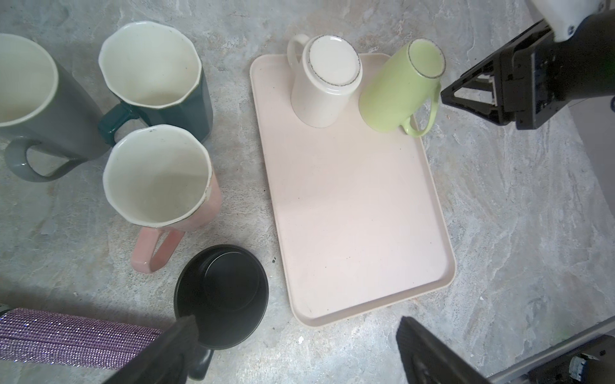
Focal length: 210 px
1. If the grey mug at pixel (50, 114) were pushed toward the left edge of the photo, would it get horizontally farther from the teal mug at pixel (150, 64)?
A) no
B) yes
B) yes
2. Pulled directly away from the camera, would the green mug at pixel (406, 82) lead the way ahead of the grey mug at pixel (50, 114)?
A) yes
B) no
A) yes
3. To put a marker next to the grey mug at pixel (50, 114) on the side farthest from the teal mug at pixel (150, 64), should it go on the left or right of the grey mug at pixel (50, 114) in the photo?
A) left
B) right
A) left
4. If someone looks at a mirrored copy of this photo, which side, left or right, should they search for the green mug at pixel (406, 82)?
A) right
B) left
B) left
